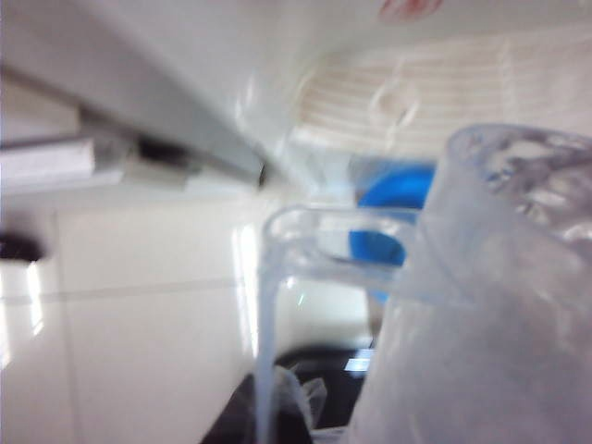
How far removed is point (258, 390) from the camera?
3.55 inches

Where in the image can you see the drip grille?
[452,87]

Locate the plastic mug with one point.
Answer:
[490,304]

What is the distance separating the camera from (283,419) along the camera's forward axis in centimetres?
8.1
